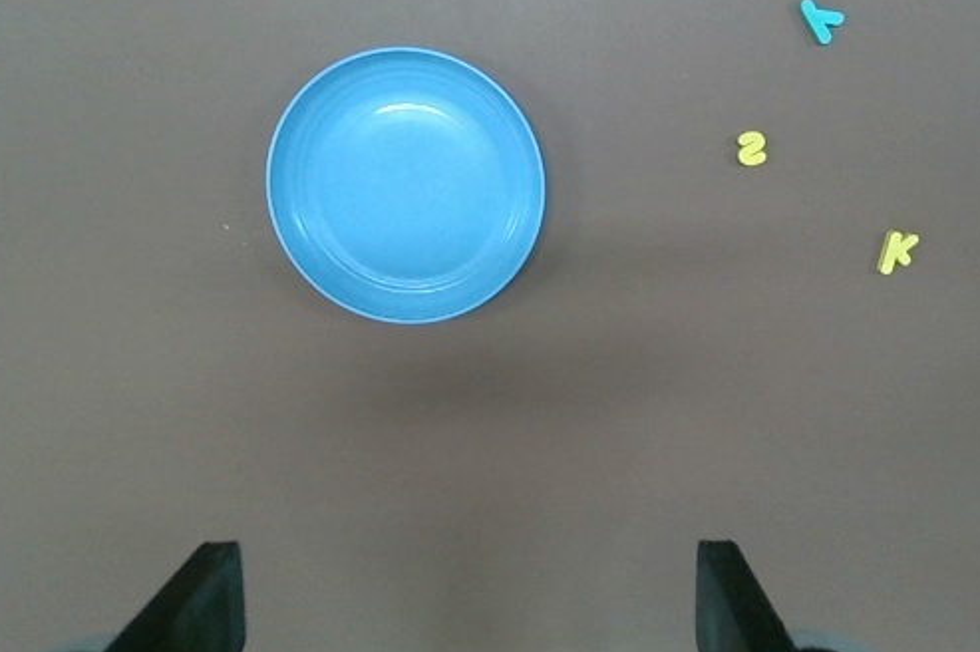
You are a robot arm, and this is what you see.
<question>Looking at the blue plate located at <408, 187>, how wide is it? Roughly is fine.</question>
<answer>198 mm</answer>
